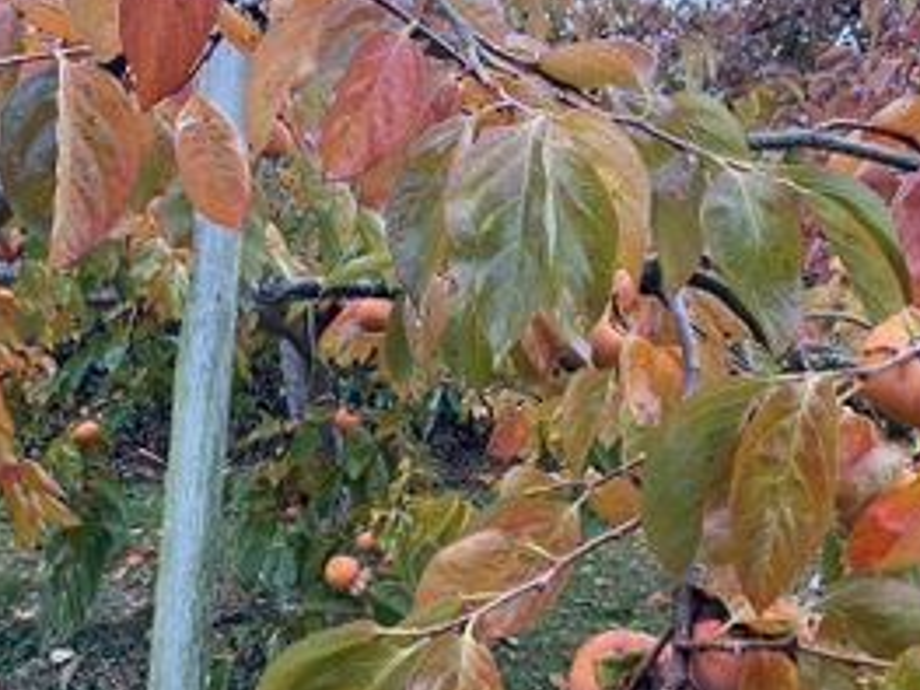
What's the range from the camera to the green leaf seen at (529,232)? -> 87 centimeters
Let me know the depth of the surface at (718,411). -> 86 centimeters
How far into the scene is the surface at (529,225), counting from the camera? -> 88 centimeters
what depth is the surface at (505,190) at -> 88 centimeters
What's the z-distance of the surface at (344,667) from the camera? -> 91 centimeters
Tell me how far it is between the green leaf seen at (529,232) and the surface at (505,190). -> 3 centimeters
Estimate how far the surface at (718,411) lies from the surface at (344,667) in the physical scene. -> 28 centimeters
